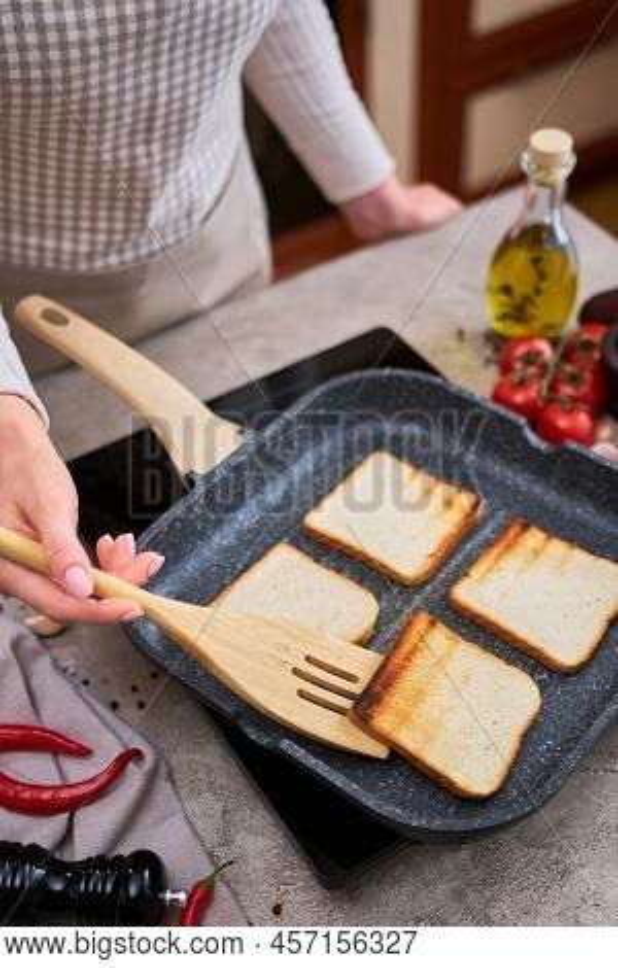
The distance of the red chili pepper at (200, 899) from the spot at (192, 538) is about 27 cm.
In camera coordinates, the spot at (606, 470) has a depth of 119 cm.
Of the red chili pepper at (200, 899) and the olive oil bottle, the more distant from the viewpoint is the olive oil bottle.
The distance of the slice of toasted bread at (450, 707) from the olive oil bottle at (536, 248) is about 42 cm.
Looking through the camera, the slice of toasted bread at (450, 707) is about 108 cm away.
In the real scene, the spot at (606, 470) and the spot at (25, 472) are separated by 41 cm, point to point.
